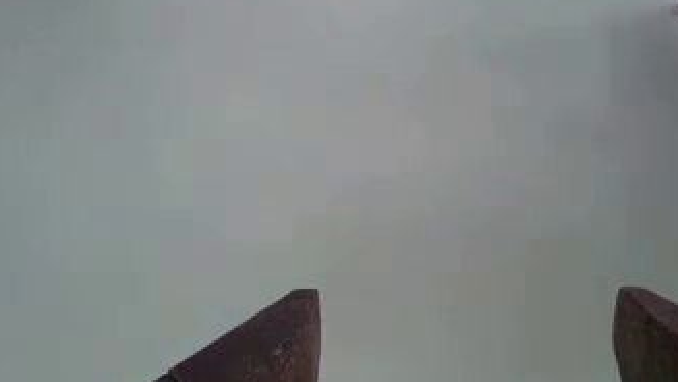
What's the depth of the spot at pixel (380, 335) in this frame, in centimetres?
29.2 cm or so.
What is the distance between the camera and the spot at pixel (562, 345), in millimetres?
I'd estimate 284 mm.
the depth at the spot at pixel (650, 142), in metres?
Around 0.345 m.
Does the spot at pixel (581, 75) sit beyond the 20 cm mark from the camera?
Yes
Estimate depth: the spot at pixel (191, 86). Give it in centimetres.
The depth is 38.4 cm.
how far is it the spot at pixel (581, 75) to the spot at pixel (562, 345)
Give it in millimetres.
About 167 mm.
